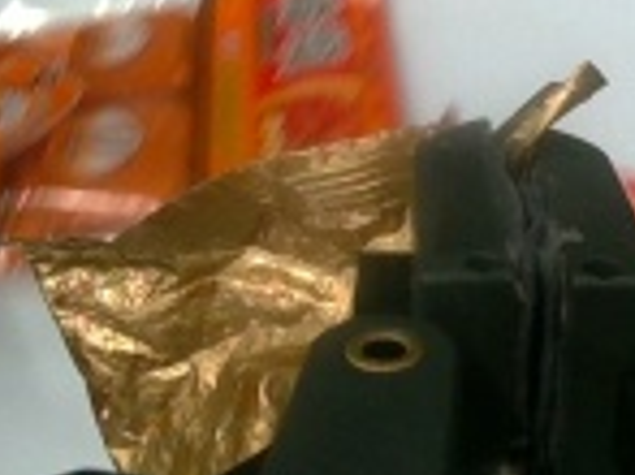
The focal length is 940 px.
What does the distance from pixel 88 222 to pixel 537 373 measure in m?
0.313

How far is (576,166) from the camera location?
9.8cm

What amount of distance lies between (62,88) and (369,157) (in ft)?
1.032

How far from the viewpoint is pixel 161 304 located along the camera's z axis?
0.136 metres

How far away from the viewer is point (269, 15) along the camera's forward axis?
1.467 ft

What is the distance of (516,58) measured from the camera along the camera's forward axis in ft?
1.362

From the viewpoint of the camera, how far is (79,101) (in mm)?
414

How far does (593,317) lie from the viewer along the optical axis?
76 mm

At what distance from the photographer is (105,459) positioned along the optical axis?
0.327 m

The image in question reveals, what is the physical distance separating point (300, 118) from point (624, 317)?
330mm

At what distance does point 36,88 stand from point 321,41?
0.128m

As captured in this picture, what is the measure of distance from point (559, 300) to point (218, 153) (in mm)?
319

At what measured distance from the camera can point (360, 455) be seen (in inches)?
2.46

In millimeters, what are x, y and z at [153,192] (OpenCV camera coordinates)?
(-64, -19, 378)

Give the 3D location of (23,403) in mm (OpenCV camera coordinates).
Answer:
(-103, 58, 349)

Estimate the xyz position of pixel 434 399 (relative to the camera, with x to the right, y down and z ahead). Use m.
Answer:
(0.008, 0.011, 0.067)

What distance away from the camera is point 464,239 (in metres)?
0.084
